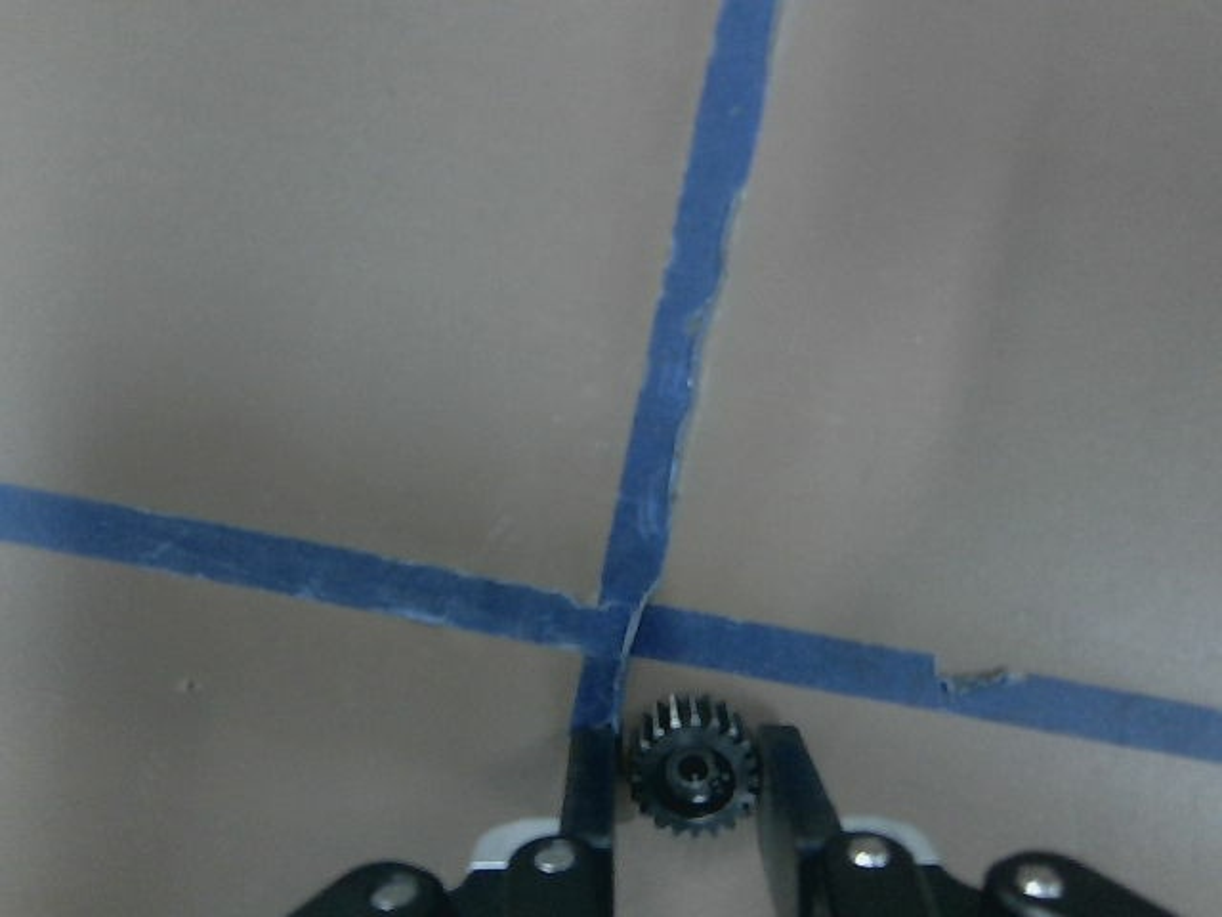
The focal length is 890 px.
the small black bearing gear physical width (centimetres)	2.1
